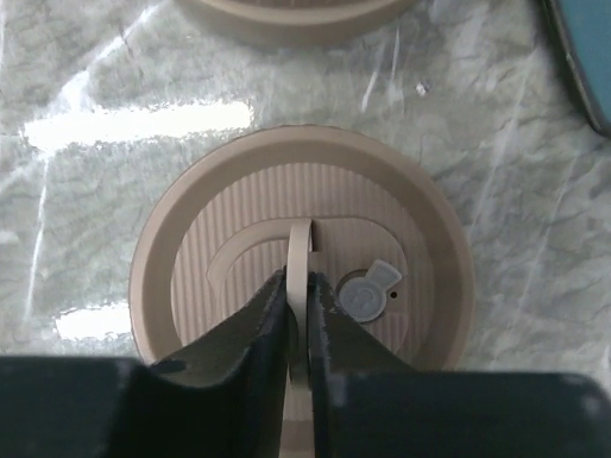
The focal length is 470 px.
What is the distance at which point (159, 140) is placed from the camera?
0.538 ft

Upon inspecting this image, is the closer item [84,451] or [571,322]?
[84,451]

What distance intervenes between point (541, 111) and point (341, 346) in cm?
13.2

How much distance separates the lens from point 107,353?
0.566 ft

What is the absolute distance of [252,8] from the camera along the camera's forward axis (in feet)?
0.371

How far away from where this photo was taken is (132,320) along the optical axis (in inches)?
5.92

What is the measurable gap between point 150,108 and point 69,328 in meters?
0.085

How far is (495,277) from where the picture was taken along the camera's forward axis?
0.175 meters

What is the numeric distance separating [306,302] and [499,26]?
0.122 m

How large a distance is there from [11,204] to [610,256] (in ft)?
0.731

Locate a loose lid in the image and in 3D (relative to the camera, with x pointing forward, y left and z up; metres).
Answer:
(225,248), at (0.156, 0.027, -0.006)

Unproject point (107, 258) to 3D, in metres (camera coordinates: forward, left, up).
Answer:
(0.168, 0.071, -0.011)

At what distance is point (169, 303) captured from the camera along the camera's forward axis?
0.517ft

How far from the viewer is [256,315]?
4.07 inches

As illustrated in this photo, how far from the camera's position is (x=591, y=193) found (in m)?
0.173

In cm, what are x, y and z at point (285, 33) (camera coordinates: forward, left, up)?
(13.1, 0.6, 5.5)

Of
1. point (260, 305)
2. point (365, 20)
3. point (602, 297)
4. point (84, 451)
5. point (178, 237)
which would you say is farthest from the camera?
point (602, 297)

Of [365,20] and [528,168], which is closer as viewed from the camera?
[365,20]
